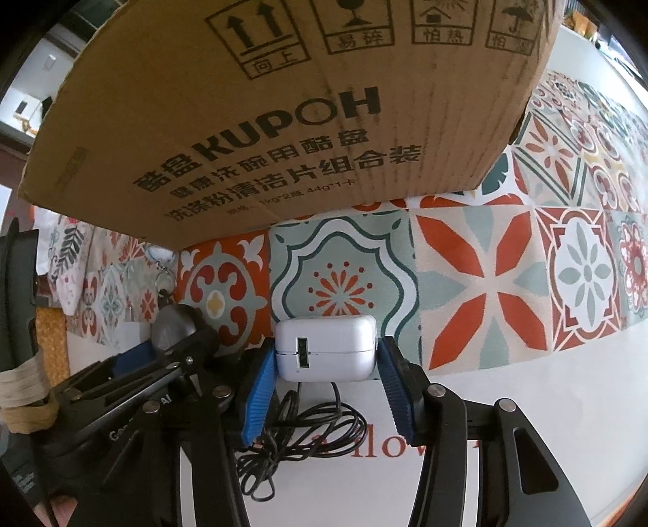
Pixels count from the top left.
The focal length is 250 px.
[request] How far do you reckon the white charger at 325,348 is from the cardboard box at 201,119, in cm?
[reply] About 9.8 centimetres apart.
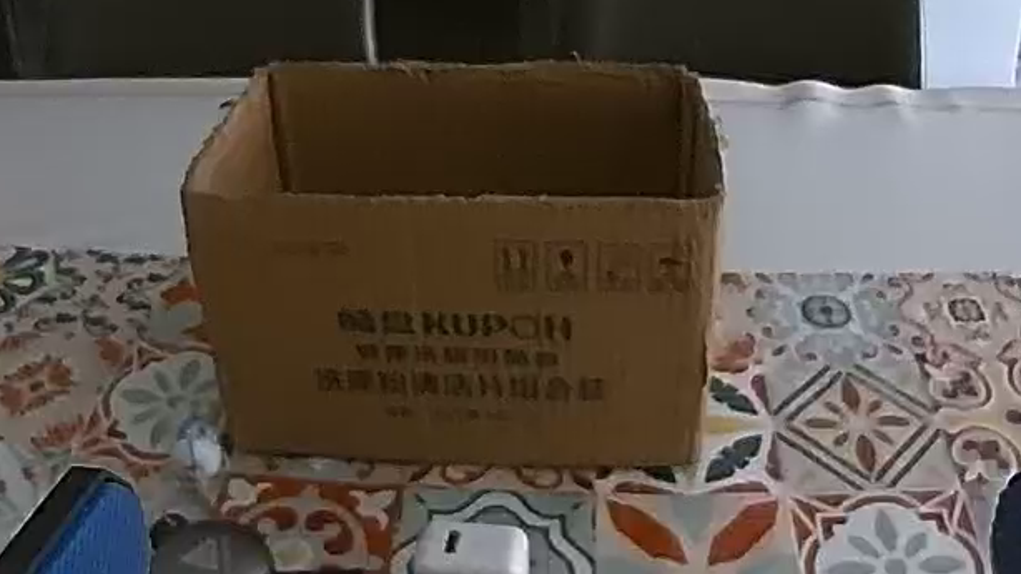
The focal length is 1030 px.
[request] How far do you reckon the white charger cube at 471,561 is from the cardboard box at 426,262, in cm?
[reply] About 12.5 centimetres apart.
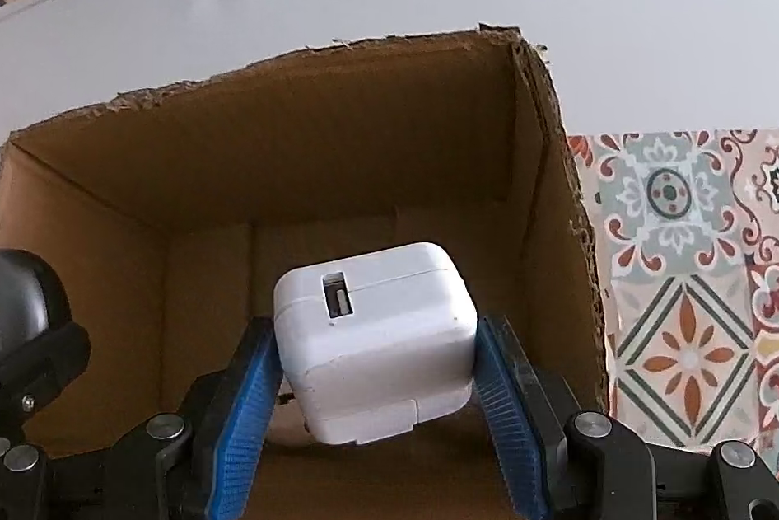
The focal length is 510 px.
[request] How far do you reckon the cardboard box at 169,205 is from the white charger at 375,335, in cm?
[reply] About 20.4 centimetres apart.
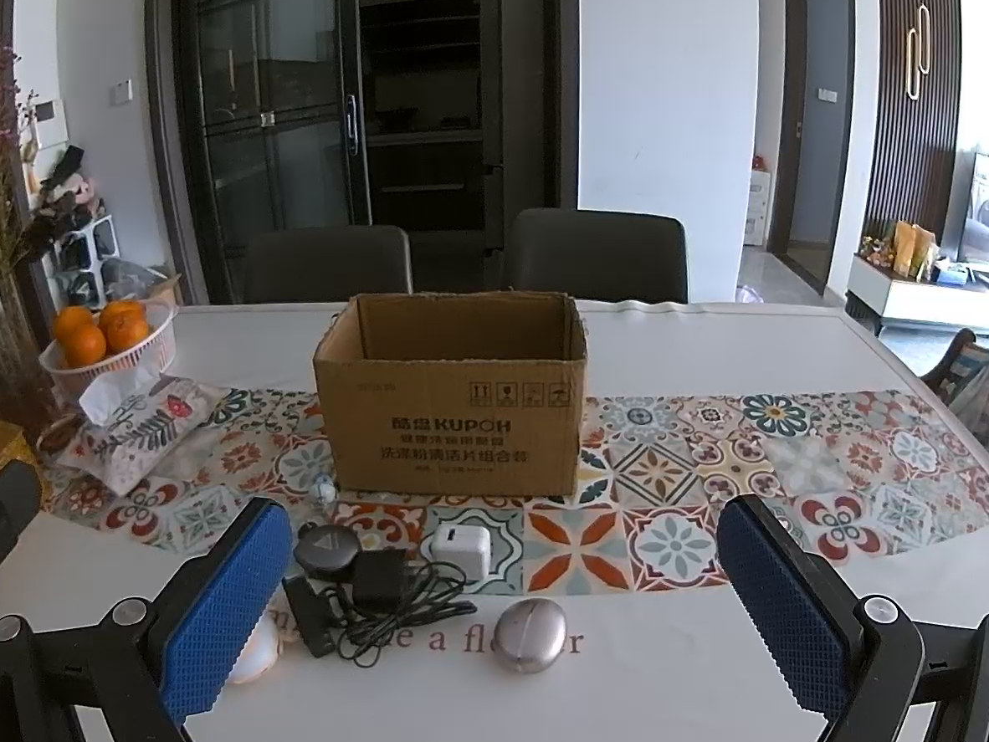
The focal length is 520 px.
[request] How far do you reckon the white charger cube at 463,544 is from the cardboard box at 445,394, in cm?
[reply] About 12.3 centimetres apart.
